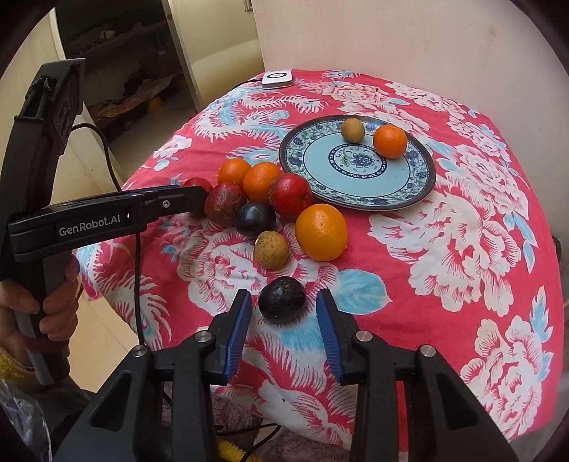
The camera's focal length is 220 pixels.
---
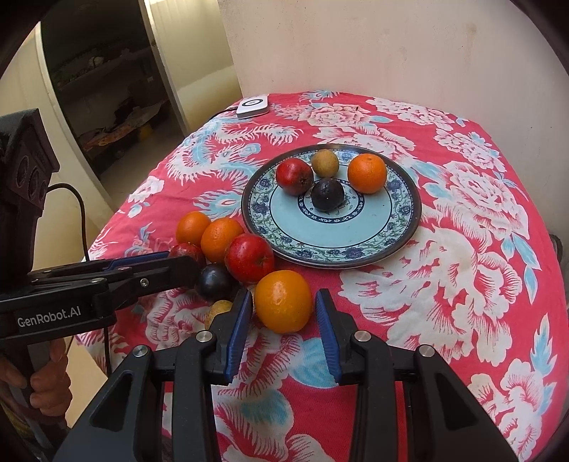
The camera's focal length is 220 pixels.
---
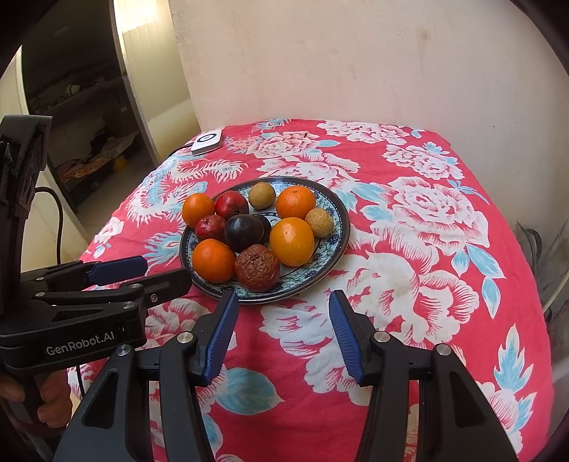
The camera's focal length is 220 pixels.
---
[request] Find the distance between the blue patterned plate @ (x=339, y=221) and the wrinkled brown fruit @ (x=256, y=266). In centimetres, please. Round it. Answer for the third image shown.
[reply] 8 cm
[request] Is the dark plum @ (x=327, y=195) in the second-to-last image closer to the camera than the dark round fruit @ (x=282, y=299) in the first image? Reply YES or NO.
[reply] NO
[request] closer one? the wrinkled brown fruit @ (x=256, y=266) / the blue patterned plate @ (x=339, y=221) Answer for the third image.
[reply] the wrinkled brown fruit
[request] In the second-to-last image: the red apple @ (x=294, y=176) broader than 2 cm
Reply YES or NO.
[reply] YES
